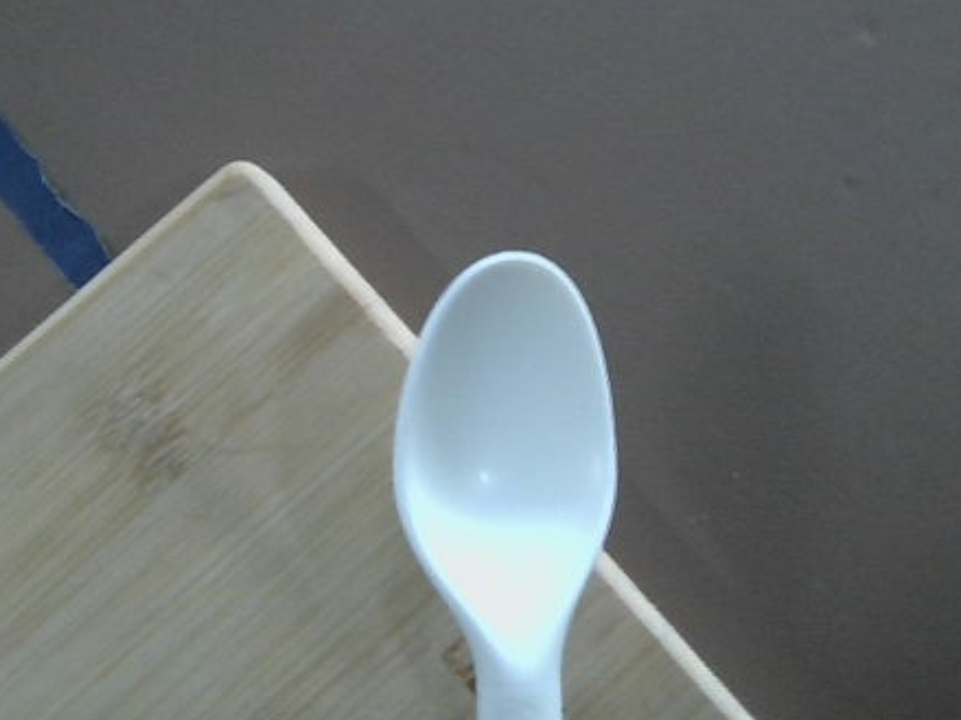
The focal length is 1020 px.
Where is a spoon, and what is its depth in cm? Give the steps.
Position in the image: (504, 427)
Edge pixels: (401, 517), (609, 517)
Apparent span = 609 - 401 = 208 px
Physical span: about 3.0 cm
Distance from the camera = focal length * physical span / apparent span = 1020 * 3.0 / 208 = 14.7 cm
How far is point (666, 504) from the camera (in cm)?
18.9
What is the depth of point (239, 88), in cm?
19.1
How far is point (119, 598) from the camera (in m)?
0.174
